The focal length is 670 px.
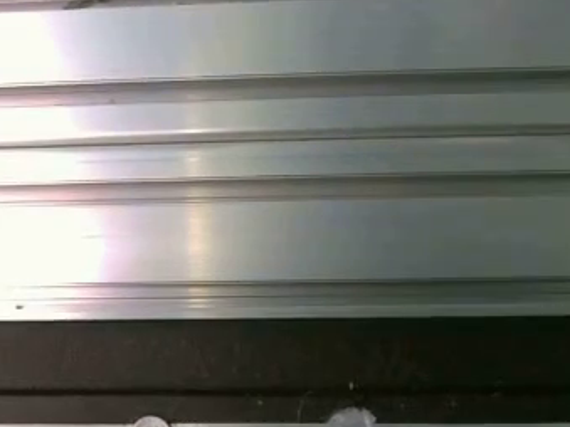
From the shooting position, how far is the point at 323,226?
24.8 centimetres

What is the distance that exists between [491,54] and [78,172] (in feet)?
0.53

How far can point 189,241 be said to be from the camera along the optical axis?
254 mm

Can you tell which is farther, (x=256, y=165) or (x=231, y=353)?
(x=256, y=165)

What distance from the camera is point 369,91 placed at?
252 millimetres

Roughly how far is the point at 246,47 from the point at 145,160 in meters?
0.06

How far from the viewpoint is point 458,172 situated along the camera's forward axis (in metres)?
0.24

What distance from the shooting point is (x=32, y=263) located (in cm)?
26.1

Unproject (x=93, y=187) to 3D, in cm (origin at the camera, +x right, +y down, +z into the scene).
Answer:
(-7.3, -1.0, 26.1)

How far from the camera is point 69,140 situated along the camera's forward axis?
0.868 ft

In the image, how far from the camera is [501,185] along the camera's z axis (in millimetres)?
239

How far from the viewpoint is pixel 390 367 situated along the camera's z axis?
73 millimetres

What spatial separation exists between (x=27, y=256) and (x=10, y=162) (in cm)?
3.7

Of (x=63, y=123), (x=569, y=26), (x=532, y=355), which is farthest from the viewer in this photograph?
(x=63, y=123)

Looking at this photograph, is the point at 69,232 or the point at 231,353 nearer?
the point at 231,353

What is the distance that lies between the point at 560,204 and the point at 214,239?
0.417 feet

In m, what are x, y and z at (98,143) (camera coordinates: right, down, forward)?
(-0.072, -0.026, 0.263)

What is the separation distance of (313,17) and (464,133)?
72 mm

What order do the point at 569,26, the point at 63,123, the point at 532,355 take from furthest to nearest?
the point at 63,123 > the point at 569,26 > the point at 532,355

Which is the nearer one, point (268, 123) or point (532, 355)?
point (532, 355)

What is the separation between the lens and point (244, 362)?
74 mm

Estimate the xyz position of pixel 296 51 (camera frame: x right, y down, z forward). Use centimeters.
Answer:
(0.5, -6.1, 25.7)

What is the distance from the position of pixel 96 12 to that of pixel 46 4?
0.02 meters
